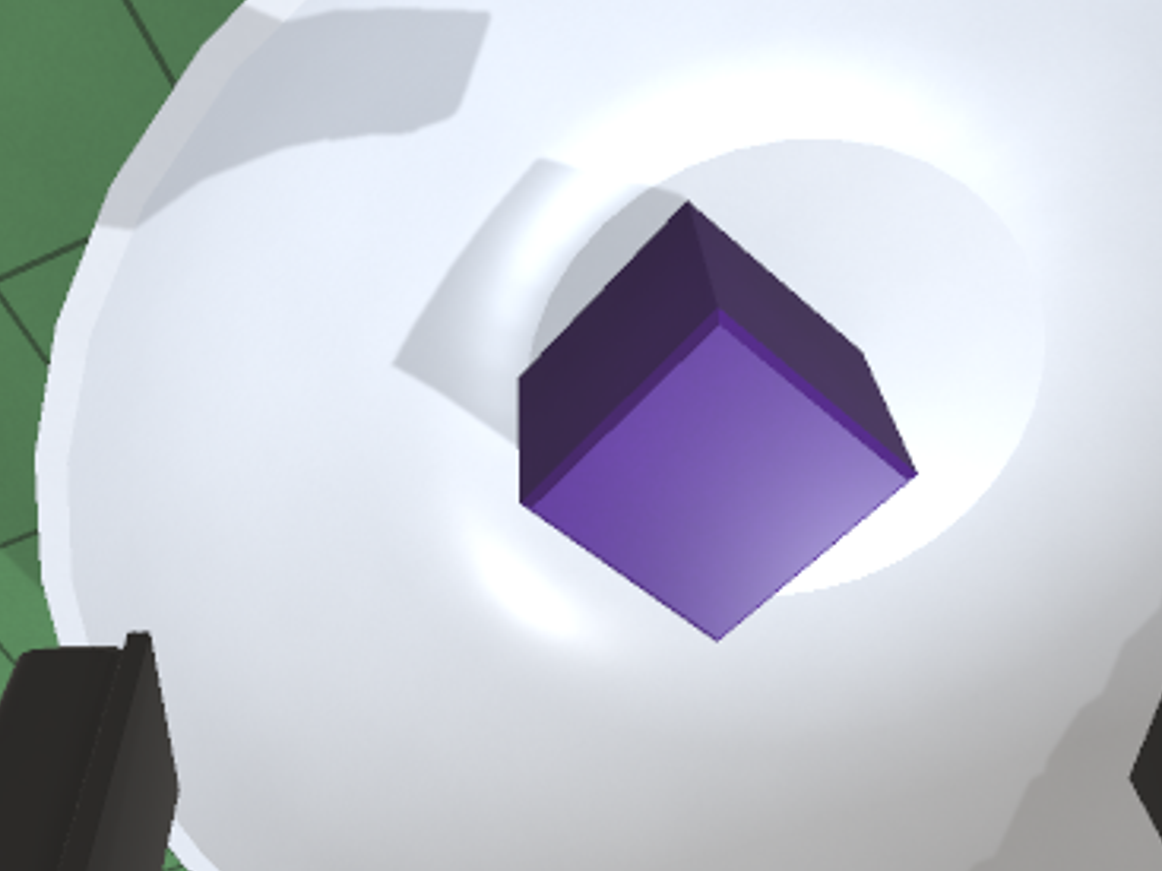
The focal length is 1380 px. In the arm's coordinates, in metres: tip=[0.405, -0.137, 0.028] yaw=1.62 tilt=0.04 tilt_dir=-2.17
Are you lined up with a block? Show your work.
Block: pixel (704, 429)
Going straight down, the gripper lands at: (590, 168)
Offset right in the image ≈ 0.011 m
Offset up in the image ≈ -0.017 m
Image right, in the arm's axes = (cos(yaw), sin(yaw)) = (cos(1.62), sin(1.62)) = (-0.049, 0.999)
Image up, in the arm's axes = (-sin(yaw), cos(yaw)) = (-0.999, -0.049)
Move = offset right × image right + offset up × image up = 0.011 × (-0.049, 0.999) + (-0.017) × (-0.999, -0.049) = (0.016, 0.012) m
Target = tip + move = (0.405, -0.137) + (0.016, 0.012) = (0.421, -0.125) m
Distance to move = √(0.016² + 0.012²) = 0.02000 m
Lined up (within 0.02 m)? 0.02000 ≥ 0.02, so no
